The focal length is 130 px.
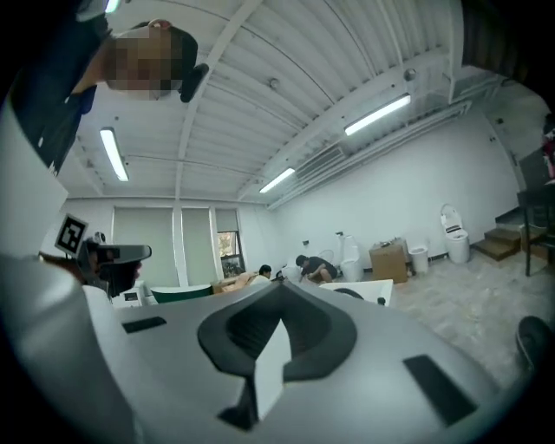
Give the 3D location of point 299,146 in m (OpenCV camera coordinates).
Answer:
(0.303, -1.280, 2.115)

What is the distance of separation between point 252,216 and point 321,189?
2.322 metres

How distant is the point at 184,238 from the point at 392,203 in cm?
486.7

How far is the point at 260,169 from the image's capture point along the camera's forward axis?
2.868 metres

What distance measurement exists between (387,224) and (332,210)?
136.2cm

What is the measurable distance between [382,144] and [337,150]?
95.7 cm

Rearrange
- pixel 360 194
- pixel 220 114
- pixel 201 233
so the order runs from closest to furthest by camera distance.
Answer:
pixel 220 114 → pixel 360 194 → pixel 201 233

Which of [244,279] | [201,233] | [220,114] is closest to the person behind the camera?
[220,114]

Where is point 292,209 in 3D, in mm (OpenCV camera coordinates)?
(341, -346, 4280)

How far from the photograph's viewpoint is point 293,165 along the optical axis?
118.00 inches

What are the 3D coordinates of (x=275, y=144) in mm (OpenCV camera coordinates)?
(-129, -1397, 2224)

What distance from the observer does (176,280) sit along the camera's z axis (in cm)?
242.5

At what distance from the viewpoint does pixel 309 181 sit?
3297 millimetres

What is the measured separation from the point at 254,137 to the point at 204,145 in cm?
84.8

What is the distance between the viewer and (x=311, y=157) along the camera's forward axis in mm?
2482

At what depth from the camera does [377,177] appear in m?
2.465

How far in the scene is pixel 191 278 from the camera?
2.623 m

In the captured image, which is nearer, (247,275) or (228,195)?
(247,275)

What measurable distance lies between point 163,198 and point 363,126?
4.465 meters

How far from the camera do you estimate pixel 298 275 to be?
3637 millimetres

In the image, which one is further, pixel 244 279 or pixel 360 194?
pixel 360 194

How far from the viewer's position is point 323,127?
1.725 m

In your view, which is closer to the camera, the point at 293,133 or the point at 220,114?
the point at 220,114
